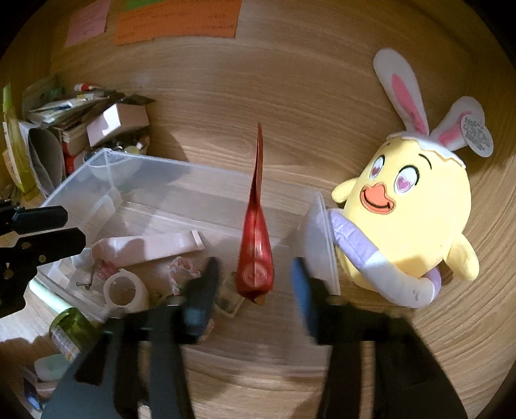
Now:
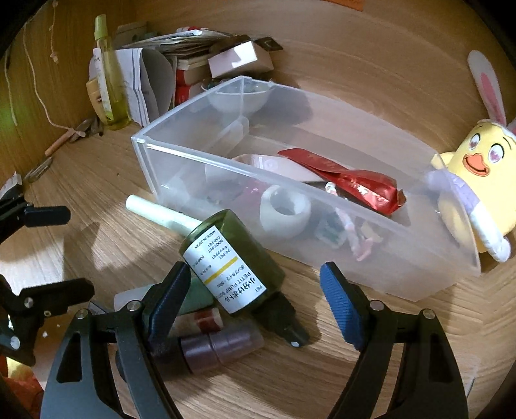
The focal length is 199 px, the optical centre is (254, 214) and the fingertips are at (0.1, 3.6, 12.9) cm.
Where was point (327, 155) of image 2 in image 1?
[194, 215]
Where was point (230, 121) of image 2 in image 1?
[104, 192]
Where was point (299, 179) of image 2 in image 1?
[149, 257]
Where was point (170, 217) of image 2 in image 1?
[52, 301]
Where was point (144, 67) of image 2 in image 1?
[33, 147]
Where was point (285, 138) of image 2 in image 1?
[155, 202]
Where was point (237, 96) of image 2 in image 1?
[105, 168]
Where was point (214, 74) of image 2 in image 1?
[92, 143]
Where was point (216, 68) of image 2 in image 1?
[92, 136]
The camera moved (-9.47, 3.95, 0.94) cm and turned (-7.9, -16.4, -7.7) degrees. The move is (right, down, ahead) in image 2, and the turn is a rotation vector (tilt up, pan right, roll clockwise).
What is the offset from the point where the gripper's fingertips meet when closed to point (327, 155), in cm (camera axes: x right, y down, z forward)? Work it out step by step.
Match in image 1: (194, 215)
Lens distortion: too large to triangulate
Estimated depth ≈ 23.1 cm
Right of the camera ≈ 9.1 cm
Down from the camera ≈ -7.4 cm
From the fingertips = (right, down, depth) - fingertips = (9.1, -7.4, 23.1) - (0.1, 3.6, 12.9) = (9.0, -11.0, 10.2) cm
Between the fingers? no
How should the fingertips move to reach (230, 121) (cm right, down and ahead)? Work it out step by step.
Match in image 1: (104, 192)
Lens distortion: too large to triangulate
Estimated depth ≈ 21.5 cm
Right of the camera ≈ -2.8 cm
Down from the camera ≈ -11.0 cm
From the fingertips = (right, down, depth) - fingertips = (-2.8, -11.0, 21.5) - (0.1, 3.6, 12.9) = (-2.9, -14.6, 8.6) cm
Between the fingers? no
